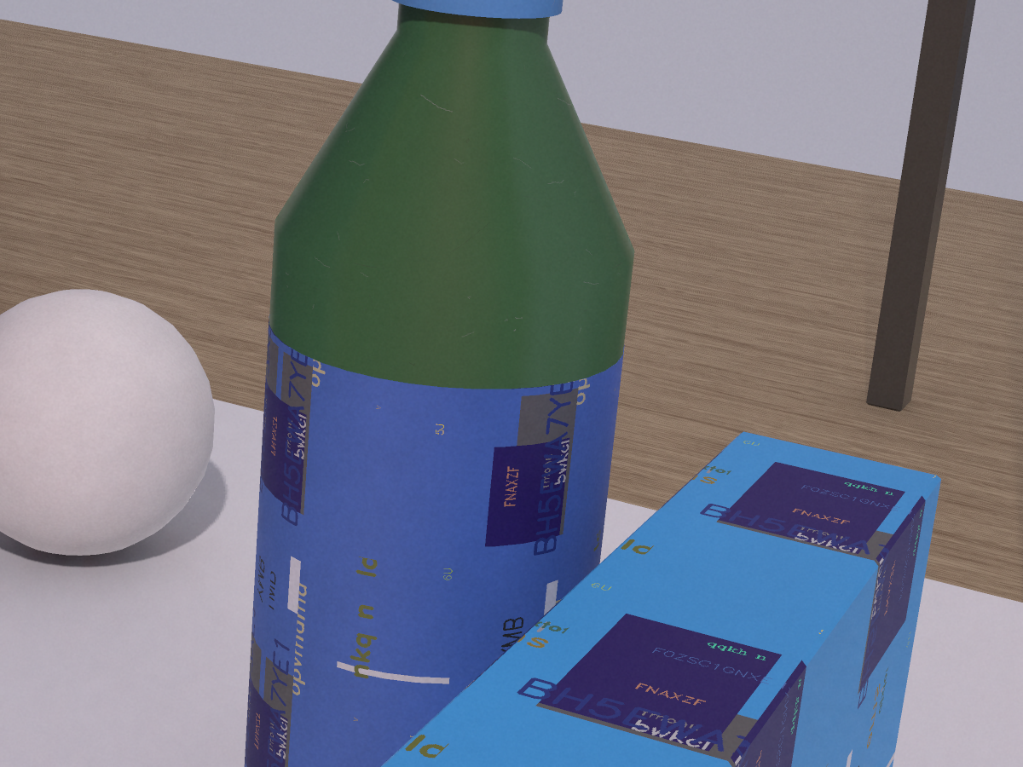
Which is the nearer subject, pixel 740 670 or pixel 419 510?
pixel 740 670

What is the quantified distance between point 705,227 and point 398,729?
3955 millimetres

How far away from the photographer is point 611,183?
180.30 inches

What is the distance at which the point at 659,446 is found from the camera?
296.6 cm

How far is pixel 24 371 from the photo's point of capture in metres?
0.48

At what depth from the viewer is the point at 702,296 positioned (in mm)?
3753

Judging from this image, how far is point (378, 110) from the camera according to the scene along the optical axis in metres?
0.34

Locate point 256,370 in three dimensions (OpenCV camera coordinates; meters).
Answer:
(-0.392, -0.020, 3.129)

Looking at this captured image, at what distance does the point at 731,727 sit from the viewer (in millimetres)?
265

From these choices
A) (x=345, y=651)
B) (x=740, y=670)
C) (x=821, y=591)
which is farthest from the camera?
(x=345, y=651)

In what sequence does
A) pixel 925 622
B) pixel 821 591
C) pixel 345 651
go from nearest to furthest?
1. pixel 821 591
2. pixel 345 651
3. pixel 925 622

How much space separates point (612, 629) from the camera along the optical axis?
0.953ft

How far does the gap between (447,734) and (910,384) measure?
305.1 cm

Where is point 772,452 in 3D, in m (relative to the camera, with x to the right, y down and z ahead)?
(0.047, 0.013, 0.367)

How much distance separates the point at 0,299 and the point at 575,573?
122.55 inches

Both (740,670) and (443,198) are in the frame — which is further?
(443,198)

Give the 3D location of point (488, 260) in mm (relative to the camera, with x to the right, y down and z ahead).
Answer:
(-4, -20, 333)

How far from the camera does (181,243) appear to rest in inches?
148.79

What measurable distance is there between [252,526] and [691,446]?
2.46m

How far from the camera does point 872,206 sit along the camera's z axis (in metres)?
4.60

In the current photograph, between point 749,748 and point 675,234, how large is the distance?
3948 millimetres

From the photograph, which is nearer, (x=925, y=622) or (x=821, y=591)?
(x=821, y=591)

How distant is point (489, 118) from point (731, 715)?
0.380 ft
